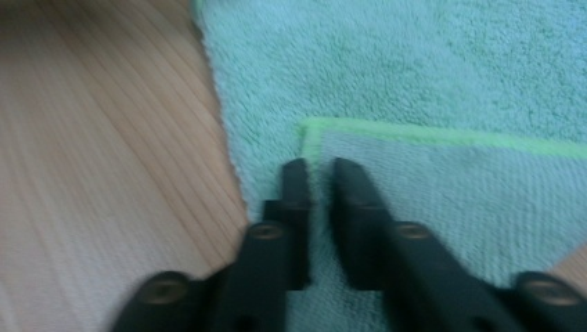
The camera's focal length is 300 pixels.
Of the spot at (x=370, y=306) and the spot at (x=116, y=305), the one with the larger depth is the spot at (x=116, y=305).
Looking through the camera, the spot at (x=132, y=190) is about 126 mm away.
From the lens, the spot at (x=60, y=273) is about 115 mm away.
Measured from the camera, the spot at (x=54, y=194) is 126 mm away.
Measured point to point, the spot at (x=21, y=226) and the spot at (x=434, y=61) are 187 mm apart.
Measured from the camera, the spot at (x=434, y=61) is 131 mm away.
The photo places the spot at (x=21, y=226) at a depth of 122 mm.
